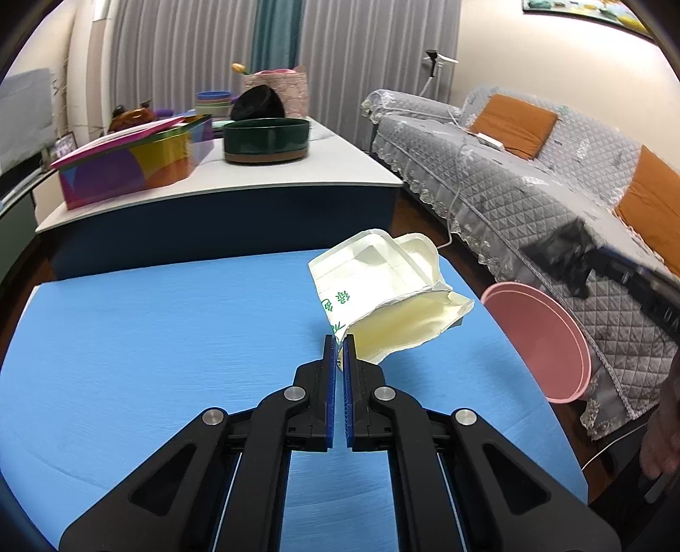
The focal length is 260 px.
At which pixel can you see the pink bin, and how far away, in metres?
(539,340), 0.410 metres

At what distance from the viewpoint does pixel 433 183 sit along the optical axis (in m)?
1.052

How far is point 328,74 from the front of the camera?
5.278ft

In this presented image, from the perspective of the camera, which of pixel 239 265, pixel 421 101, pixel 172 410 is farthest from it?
pixel 421 101

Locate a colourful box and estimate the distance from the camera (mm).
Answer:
(136, 161), 240 mm

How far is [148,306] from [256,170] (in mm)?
228

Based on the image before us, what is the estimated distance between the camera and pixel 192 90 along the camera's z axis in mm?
1373

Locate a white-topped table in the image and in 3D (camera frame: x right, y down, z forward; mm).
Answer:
[323,164], at (-25, -168, 366)

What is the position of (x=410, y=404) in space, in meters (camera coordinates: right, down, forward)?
(0.022, 0.040, 0.072)

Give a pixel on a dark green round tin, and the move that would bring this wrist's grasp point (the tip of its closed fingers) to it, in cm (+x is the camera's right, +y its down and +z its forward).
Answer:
[267,139], offset (-10.3, -23.0, 19.6)

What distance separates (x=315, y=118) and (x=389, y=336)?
217.8 cm

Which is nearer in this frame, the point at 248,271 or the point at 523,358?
the point at 248,271

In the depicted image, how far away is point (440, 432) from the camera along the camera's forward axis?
67 mm

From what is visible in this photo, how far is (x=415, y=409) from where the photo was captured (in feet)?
0.230

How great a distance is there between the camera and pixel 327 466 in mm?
161

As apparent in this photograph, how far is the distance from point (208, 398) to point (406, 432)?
195 mm

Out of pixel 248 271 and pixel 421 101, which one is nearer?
pixel 248 271

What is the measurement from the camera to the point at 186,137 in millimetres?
281

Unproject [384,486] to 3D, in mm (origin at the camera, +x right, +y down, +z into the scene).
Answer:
(33, 158, 149)

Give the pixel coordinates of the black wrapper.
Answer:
(561, 255)

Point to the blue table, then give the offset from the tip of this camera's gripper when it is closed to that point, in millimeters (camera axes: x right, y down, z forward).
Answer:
[149,340], offset (-203, 33, 89)

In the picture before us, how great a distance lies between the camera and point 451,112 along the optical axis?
1500 millimetres

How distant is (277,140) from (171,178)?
0.160 m
